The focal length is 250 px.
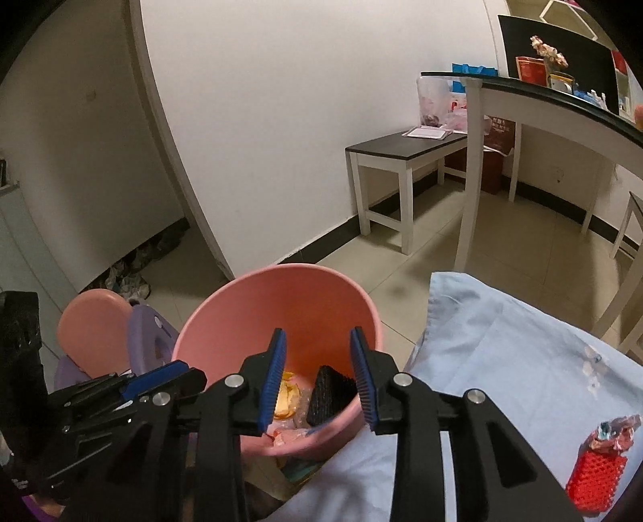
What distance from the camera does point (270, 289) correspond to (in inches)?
12.56

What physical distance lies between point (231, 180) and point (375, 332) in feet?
2.359

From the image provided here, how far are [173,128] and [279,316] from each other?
0.636 meters

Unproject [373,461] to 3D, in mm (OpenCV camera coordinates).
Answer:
(42, 146, 148)

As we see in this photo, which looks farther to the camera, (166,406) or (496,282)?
(496,282)

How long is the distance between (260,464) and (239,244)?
71.8cm

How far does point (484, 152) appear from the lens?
3.913 ft

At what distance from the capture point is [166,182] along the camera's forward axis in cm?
156.4

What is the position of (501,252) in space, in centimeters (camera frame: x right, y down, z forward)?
(86.2, -9.7, 94.1)

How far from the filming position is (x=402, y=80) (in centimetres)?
96.6

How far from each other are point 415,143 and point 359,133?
0.252m

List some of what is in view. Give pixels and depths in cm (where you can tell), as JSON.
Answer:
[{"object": "pink bin", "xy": [342, 287], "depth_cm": 27.0}, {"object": "red wrapper", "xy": [595, 478]}]

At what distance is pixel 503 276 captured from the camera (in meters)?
0.836

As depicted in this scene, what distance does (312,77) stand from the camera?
712 millimetres

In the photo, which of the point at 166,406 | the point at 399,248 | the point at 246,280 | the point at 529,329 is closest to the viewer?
the point at 166,406

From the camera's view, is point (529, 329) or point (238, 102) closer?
point (529, 329)

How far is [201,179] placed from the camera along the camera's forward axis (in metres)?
0.670

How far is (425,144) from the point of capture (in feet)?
2.882
